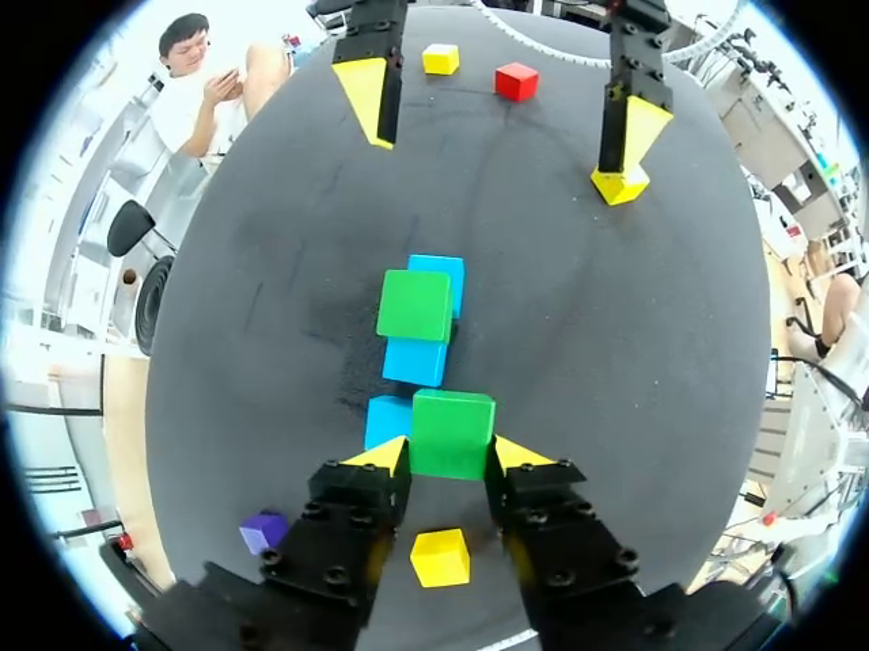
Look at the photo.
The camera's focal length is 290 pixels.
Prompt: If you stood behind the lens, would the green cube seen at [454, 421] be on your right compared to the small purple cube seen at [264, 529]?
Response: yes

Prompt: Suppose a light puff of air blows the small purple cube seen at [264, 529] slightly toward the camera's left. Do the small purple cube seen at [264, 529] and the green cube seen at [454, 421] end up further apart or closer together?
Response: further apart

